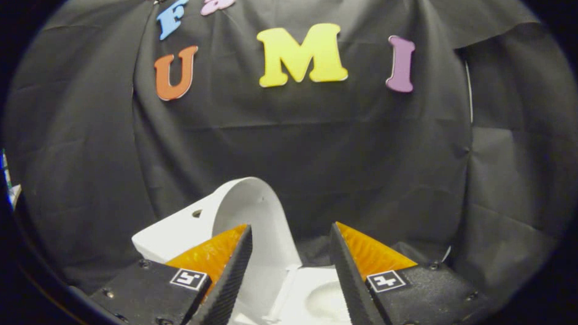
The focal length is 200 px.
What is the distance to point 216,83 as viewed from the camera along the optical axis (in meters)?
0.89

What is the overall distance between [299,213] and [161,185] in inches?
36.11

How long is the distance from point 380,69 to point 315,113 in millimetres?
392

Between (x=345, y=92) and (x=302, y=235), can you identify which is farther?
(x=302, y=235)

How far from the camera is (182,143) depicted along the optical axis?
1.02 m

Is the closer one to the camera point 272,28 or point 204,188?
point 272,28

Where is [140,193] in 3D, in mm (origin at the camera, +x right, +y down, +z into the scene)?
(-1040, 271, 1072)

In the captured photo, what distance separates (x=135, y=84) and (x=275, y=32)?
1.02 meters

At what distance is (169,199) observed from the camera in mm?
1136

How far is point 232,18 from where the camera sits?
2.461ft

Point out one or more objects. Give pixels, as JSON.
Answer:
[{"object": "toilet", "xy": [169, 241]}]

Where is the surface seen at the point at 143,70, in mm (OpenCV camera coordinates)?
(-1007, -682, 912)

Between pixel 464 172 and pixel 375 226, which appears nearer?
pixel 464 172

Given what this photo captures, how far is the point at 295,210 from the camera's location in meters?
1.06

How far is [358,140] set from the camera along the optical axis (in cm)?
88.5

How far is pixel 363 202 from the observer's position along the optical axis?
1004mm

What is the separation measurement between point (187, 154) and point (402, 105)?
1176mm

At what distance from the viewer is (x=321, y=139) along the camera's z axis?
90.8cm
